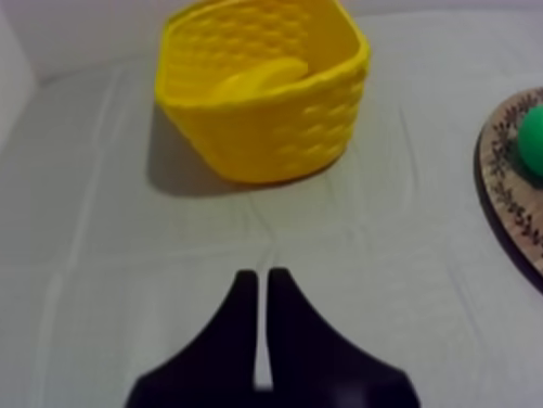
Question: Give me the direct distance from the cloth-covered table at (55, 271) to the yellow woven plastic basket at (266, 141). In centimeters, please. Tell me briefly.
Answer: About 24.2 cm, straight-line.

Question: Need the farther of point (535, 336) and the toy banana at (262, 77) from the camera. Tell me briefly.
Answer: The toy banana at (262, 77).

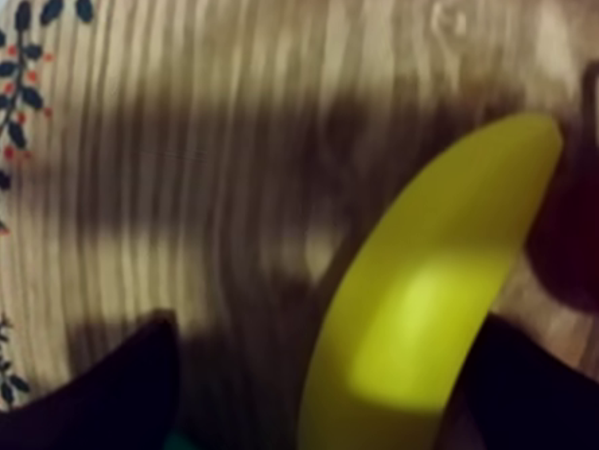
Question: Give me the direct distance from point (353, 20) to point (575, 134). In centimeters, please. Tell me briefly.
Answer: About 6.9 cm, straight-line.

